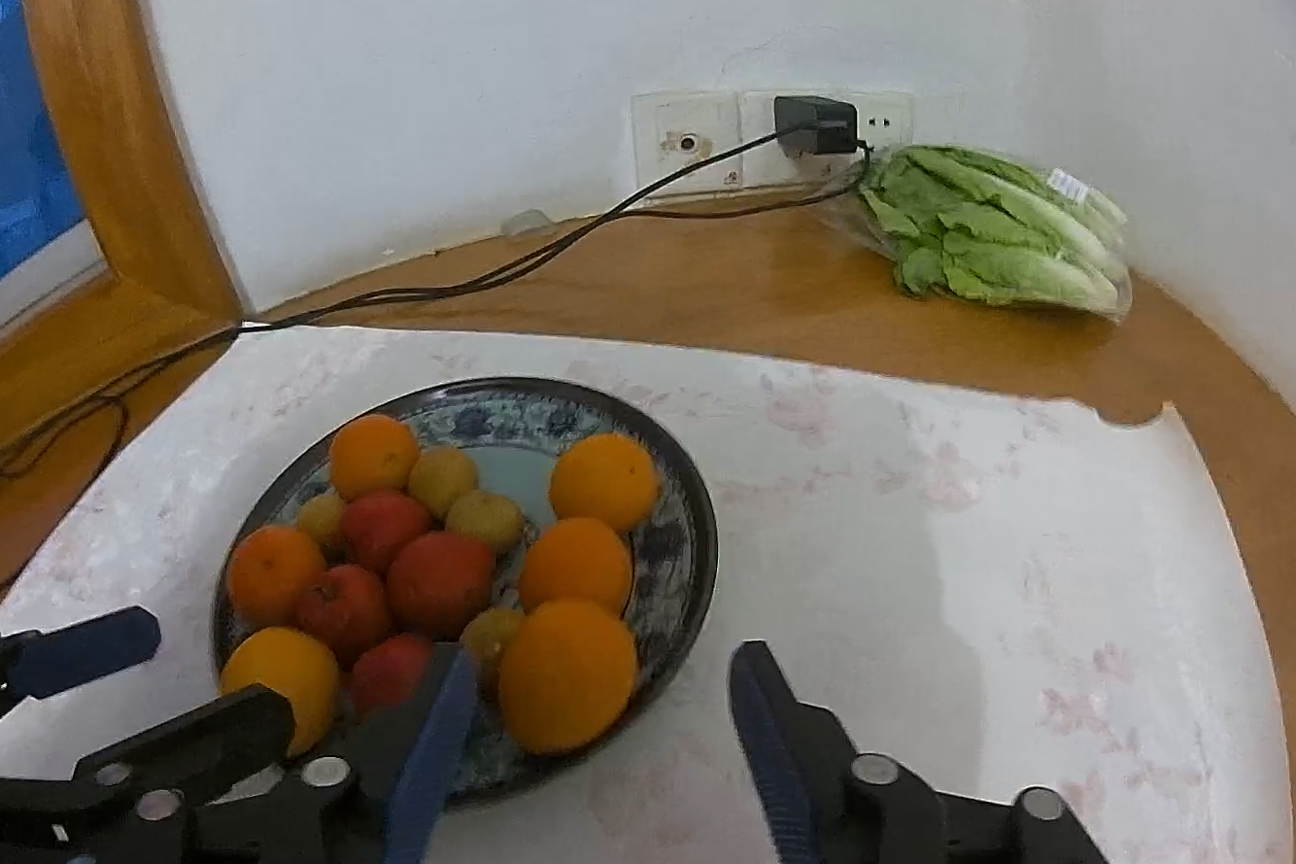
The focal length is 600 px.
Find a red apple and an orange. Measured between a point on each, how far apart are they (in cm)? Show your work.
Red apple: at (341, 609), depth ≈ 16.2 cm
Orange: at (579, 556), depth ≈ 16.3 cm
Offset in the image plane ≈ 7.2 cm
Depth offset = 16.3 - 16.2 = 0.1 cm
Straight-line distance = sqrt(offset in the image plane^2 + depth offset^2) = sqrt(7.2^2 + 0.1^2) = 7.2 cm
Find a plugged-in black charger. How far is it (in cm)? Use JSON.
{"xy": [816, 126], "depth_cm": 34.6}
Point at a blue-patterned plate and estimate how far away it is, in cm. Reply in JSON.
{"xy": [514, 425], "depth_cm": 24.2}
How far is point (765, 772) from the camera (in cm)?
8.8
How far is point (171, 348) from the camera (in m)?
0.39
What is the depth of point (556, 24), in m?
0.33
